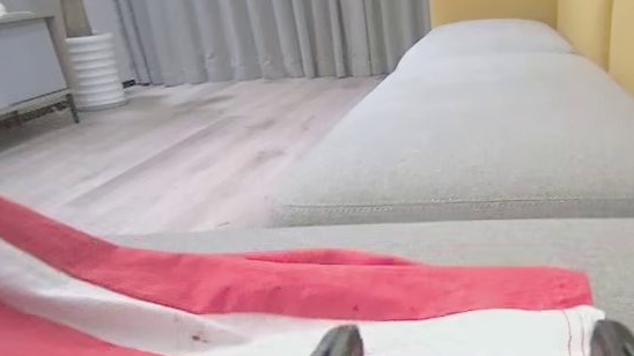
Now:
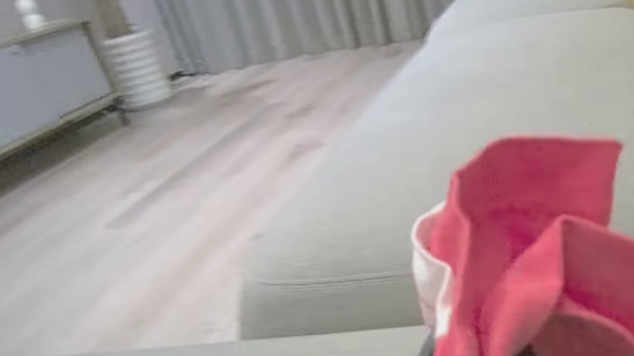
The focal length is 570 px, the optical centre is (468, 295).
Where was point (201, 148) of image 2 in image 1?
[161, 147]
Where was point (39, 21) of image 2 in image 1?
[1, 10]
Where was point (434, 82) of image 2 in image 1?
[419, 87]
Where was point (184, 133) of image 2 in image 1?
[141, 134]
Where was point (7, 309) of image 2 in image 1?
out of view
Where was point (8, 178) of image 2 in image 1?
out of view
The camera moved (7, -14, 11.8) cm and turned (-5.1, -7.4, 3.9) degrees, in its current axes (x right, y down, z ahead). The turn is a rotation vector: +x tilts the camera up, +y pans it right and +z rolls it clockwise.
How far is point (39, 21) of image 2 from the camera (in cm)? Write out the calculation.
In image 1: (1, 10)
Lens distortion: too large to triangulate
Estimated depth ≈ 251.3 cm
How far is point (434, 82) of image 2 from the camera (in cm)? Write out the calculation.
In image 1: (419, 87)
Lens distortion: small
Without the rotation = (419, 87) rotated by (5.1, 7.4, -3.9) degrees = (476, 30)
Parallax in y = 30 − 82 = -52 px
Pixels from centre = 30 − 295 = -265 px
Depth = (focal length × move down − pixels from centre × move ahead) ÷ parallax = (570 × (-14) − (-265) × 11.8) ÷ (-52) = (-7980 − (-3127)) ÷ (-52) = -4853 ÷ (-52) = 93.3 cm
